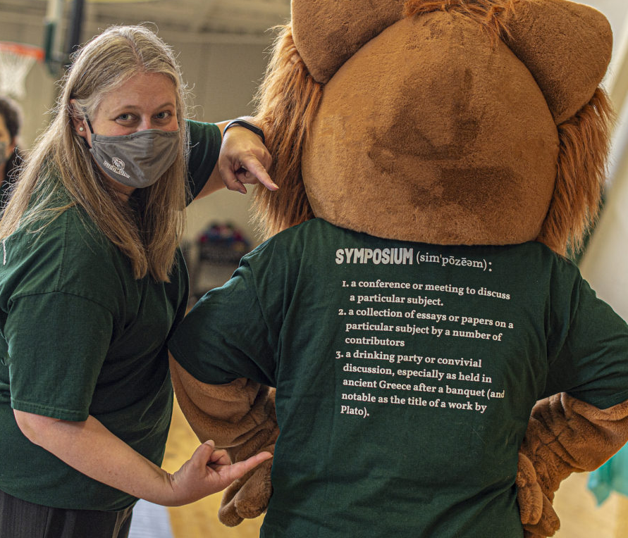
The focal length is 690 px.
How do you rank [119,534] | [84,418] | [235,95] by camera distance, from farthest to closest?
1. [235,95]
2. [119,534]
3. [84,418]

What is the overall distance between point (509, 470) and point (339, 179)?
55 centimetres

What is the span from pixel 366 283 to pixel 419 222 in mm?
127

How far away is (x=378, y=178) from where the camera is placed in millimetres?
1094

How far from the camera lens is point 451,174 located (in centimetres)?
108

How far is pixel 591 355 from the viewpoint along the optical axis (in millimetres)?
1126

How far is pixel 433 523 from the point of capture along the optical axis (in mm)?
1051

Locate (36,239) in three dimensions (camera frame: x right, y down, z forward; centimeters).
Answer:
(-42, -4, 103)

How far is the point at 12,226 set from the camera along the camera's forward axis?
1.14 meters

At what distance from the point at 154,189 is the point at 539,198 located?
0.67 m

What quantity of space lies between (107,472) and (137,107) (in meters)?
0.58

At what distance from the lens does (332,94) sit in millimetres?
1157

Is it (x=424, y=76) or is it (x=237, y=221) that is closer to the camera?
(x=424, y=76)

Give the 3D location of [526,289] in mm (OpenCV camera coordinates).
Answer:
(342, 33, 1104)

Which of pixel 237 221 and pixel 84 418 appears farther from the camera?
pixel 237 221

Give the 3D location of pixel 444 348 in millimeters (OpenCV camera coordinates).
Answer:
(205, 125, 1079)

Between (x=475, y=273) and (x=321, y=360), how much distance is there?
285 millimetres

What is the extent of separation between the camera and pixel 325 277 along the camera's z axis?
1102 millimetres

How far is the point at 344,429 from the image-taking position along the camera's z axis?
107 centimetres

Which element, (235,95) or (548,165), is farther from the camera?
(235,95)

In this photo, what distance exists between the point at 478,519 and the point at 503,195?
20.2 inches

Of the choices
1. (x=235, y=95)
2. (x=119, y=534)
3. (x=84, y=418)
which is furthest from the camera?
(x=235, y=95)

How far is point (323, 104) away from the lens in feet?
3.84
